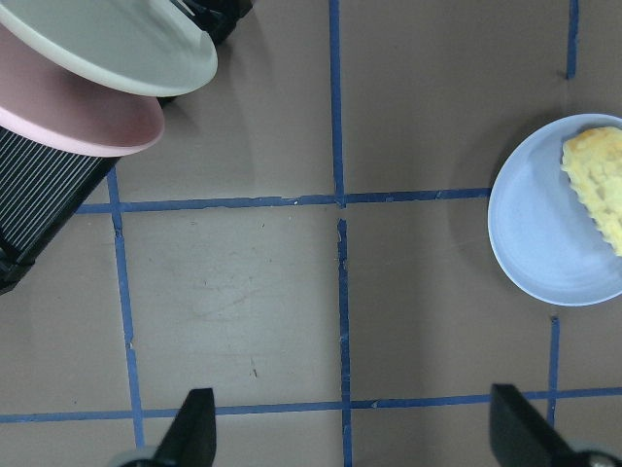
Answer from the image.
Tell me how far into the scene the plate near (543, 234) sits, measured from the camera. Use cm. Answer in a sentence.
The plate near (543, 234) appears at a camera distance of 49.0 cm.
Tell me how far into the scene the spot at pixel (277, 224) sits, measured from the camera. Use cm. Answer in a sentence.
The spot at pixel (277, 224) appears at a camera distance of 48.9 cm.
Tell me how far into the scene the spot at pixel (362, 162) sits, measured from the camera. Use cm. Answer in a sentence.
The spot at pixel (362, 162) appears at a camera distance of 48.0 cm.
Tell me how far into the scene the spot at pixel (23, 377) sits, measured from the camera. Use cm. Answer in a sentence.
The spot at pixel (23, 377) appears at a camera distance of 51.2 cm.
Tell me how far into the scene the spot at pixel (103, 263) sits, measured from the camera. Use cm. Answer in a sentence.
The spot at pixel (103, 263) appears at a camera distance of 49.2 cm.
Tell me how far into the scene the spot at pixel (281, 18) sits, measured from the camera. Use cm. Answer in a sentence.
The spot at pixel (281, 18) appears at a camera distance of 45.5 cm.
